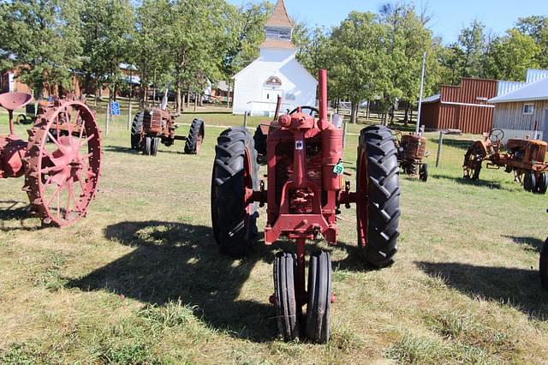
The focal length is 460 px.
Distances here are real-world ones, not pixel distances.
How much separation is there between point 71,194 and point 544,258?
5628 millimetres

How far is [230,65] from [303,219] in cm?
5270

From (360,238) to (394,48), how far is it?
1613 inches

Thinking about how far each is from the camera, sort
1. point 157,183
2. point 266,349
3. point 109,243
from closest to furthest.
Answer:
point 266,349, point 109,243, point 157,183

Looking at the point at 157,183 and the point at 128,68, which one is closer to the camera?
the point at 157,183

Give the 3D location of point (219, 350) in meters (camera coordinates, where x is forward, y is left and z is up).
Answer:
(3.14, 0.37, -1.14)

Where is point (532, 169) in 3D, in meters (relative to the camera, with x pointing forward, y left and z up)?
(11.43, -6.36, 0.33)

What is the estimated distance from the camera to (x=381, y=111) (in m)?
45.8

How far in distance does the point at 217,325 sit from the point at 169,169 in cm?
847

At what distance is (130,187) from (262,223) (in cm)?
327

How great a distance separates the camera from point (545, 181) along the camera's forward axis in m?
11.3

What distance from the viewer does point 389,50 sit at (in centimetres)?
4356

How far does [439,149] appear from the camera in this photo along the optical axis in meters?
15.8

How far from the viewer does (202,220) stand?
21.4 feet

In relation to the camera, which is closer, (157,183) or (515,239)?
(515,239)

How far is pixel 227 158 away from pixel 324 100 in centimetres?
125

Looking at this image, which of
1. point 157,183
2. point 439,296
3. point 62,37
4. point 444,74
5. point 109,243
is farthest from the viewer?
point 444,74

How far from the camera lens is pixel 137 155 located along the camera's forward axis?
45.0 ft

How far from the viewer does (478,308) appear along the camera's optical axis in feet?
13.2

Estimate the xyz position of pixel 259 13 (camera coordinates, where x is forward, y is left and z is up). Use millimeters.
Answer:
(59344, 1806, 21615)

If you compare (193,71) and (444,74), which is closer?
(193,71)

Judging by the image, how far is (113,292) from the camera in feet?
13.0

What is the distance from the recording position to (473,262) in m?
5.33
